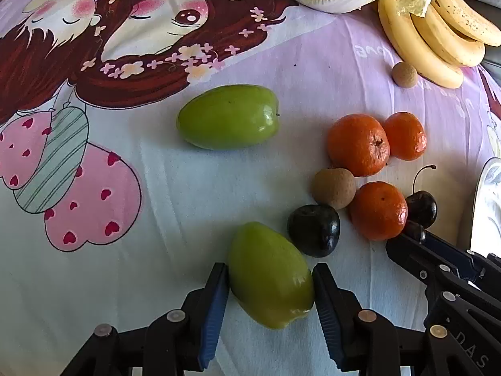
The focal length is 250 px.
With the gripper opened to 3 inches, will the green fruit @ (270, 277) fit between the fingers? yes
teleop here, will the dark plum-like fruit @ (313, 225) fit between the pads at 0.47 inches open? no
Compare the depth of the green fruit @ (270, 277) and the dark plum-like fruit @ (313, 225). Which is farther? The dark plum-like fruit is further.
